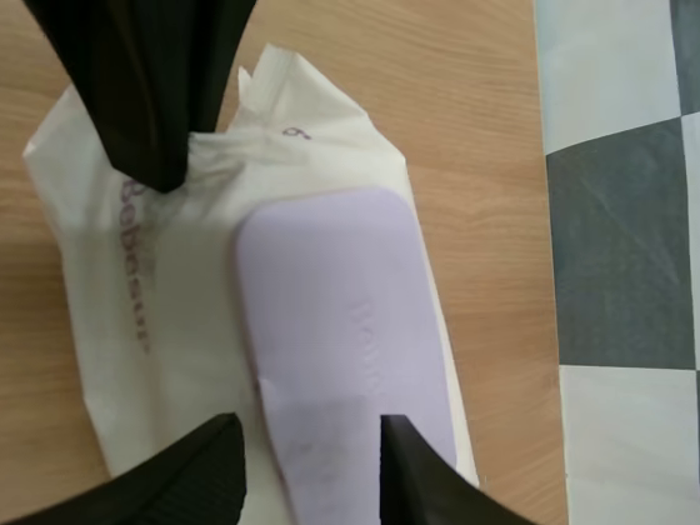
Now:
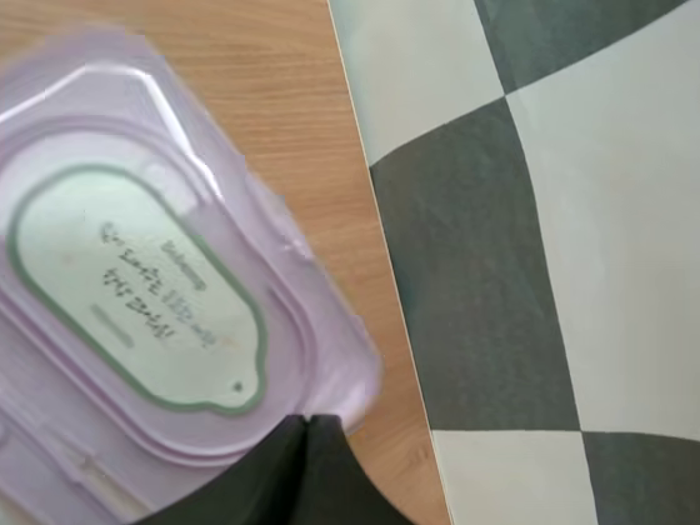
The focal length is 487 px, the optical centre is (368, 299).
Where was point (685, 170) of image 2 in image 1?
out of view
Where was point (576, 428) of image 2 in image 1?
[692, 367]
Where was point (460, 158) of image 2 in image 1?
[630, 158]
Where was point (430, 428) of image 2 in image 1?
[559, 362]
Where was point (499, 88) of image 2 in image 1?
[677, 110]
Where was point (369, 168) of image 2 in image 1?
[545, 156]
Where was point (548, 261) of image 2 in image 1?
[691, 242]
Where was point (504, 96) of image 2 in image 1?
[680, 117]
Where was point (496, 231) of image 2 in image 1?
[650, 217]
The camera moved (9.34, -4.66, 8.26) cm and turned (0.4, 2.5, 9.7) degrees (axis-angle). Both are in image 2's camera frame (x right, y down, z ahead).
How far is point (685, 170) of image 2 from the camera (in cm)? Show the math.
In image 1: out of view, so can't triangulate
Depth ≈ 16.4 cm
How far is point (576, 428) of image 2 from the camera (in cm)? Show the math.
In image 1: (692, 367)
Lens distortion: small
Without the rotation = (692, 367) rotated by (-0.4, -2.5, -9.7) degrees = (669, 316)
Disparity in y = 316 − 428 = -112 px
Pixels from centre = 316 − 299 = 17 px
Depth = (focal length × move down − pixels from centre × move ahead) / disparity = (487 × (-4.66) − 17 × 8.26) / (-112) = (-2269.42 − 140.42) / (-112) = -2409.84 / (-112) = 21.5 cm
